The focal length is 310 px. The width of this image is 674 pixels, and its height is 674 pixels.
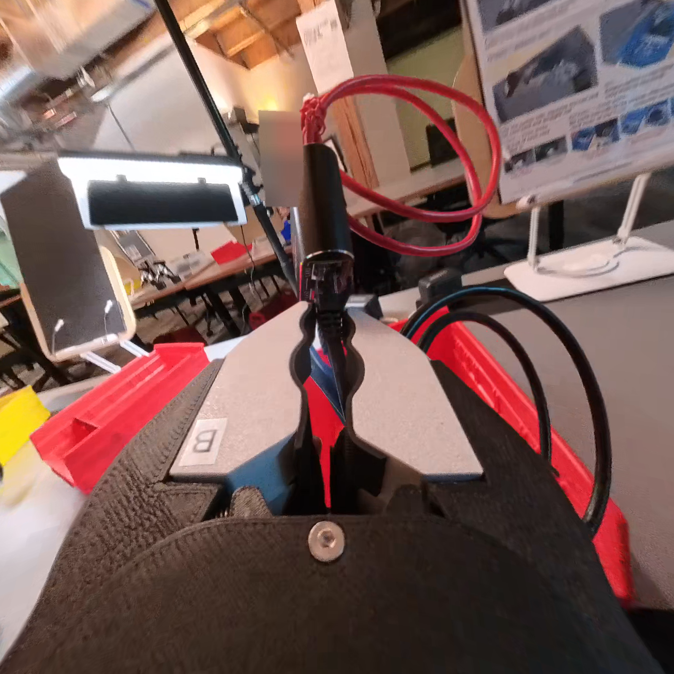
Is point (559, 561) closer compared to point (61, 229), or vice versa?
point (559, 561)

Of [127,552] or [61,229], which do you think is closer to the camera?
[127,552]

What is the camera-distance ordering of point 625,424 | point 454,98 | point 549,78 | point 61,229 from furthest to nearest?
point 61,229 > point 549,78 > point 625,424 > point 454,98

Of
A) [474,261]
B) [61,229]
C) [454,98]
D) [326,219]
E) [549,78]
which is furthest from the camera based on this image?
[474,261]

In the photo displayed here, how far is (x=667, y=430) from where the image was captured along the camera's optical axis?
0.963 feet

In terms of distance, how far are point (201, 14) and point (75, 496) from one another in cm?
531.8

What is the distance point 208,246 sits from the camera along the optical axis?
4491mm

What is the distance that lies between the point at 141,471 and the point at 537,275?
68.3cm

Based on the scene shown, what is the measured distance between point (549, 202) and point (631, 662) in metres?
0.57

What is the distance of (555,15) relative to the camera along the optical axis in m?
0.41

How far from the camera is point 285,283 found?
10.393 ft

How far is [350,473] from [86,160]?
60.3cm

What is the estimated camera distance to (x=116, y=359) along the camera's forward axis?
3722 mm

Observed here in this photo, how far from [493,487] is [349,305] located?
581mm

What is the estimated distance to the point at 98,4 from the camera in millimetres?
2311

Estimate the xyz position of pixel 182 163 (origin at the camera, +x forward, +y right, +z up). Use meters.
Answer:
(0.504, -0.261, 0.293)

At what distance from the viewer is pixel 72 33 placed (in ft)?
7.92

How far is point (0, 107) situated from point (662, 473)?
5.17m

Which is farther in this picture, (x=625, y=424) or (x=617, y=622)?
(x=625, y=424)

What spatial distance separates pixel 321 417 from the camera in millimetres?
399

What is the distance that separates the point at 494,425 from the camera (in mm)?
74

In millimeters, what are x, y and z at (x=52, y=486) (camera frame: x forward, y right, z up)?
(583, -548, -287)

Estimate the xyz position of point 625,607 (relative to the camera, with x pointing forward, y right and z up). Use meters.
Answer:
(0.205, 0.185, -0.173)
